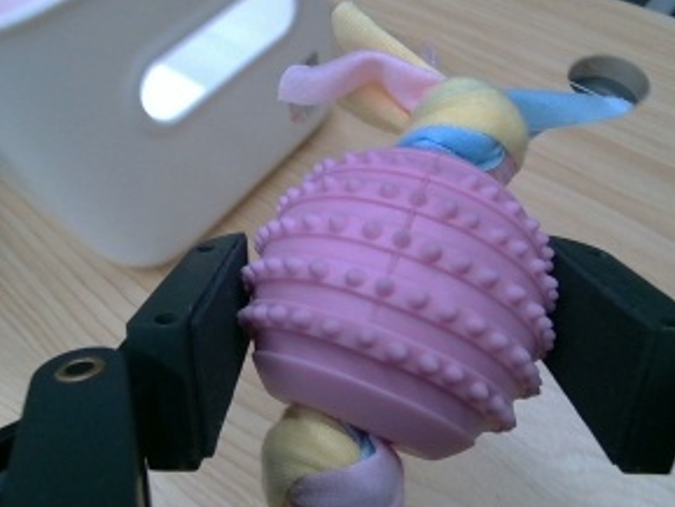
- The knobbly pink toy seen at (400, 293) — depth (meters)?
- 0.065 m
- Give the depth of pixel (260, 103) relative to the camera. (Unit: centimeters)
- 24.1 cm
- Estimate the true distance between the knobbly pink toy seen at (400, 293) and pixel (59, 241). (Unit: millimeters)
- 273 mm
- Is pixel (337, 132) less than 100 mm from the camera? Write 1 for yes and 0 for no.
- 0
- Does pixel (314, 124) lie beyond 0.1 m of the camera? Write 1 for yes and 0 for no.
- 1
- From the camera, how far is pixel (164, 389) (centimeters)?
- 6.8 cm
